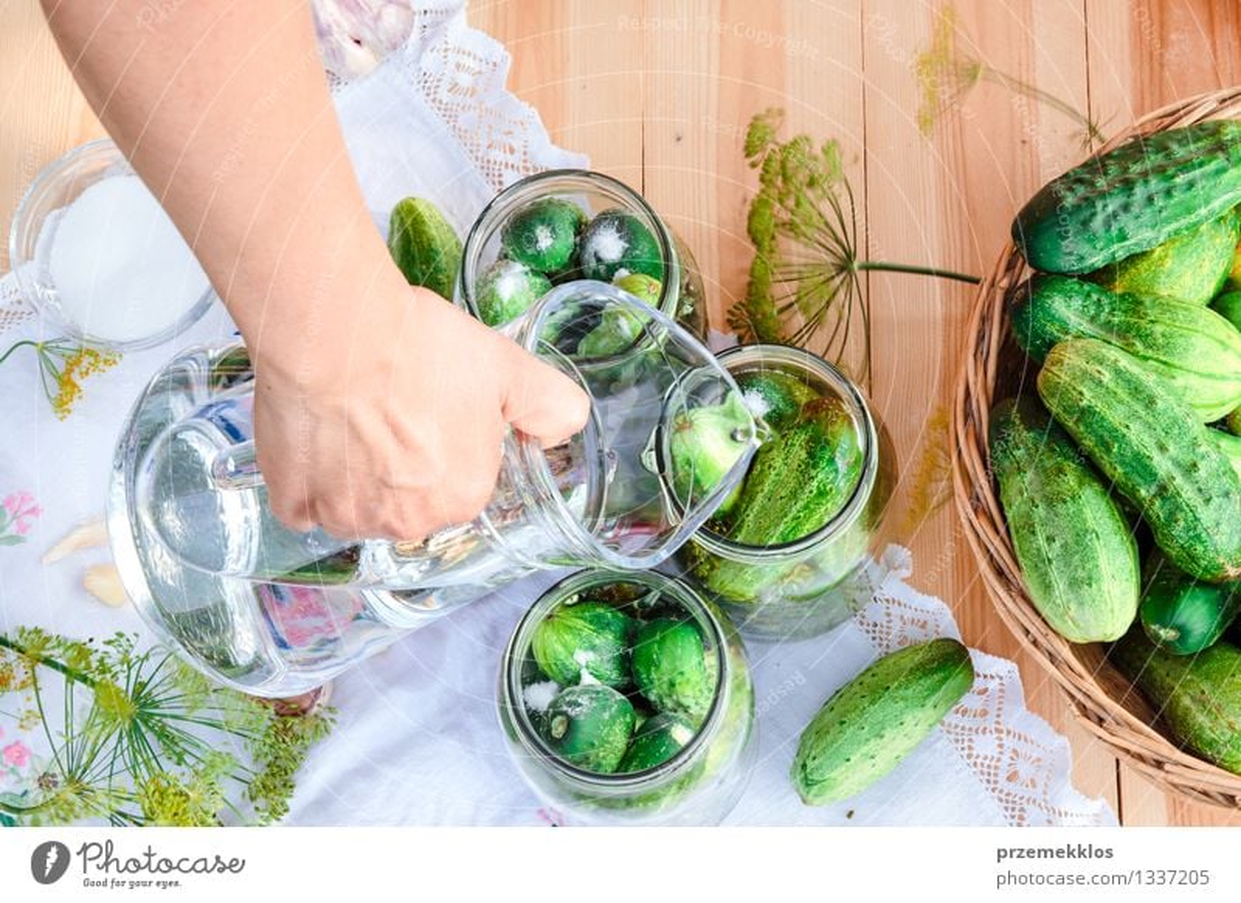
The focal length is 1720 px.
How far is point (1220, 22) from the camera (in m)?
0.788
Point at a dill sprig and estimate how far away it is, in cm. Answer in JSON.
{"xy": [807, 249], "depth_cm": 78.3}
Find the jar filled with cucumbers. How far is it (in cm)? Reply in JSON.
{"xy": [795, 500], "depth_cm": 68.2}
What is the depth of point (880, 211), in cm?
78.6
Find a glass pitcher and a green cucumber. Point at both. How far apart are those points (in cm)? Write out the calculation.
Glass pitcher: at (383, 584), depth ≈ 66.9 cm
Green cucumber: at (1064, 526), depth ≈ 67.6 cm
Gap in the image plane ≈ 26.7 cm
Depth gap = 67.6 - 66.9 = 0.7 cm
Distance = √(gap in the image plane² + depth gap²) = √(26.7² + 0.7²) = 26.7 cm
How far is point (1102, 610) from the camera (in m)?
0.673
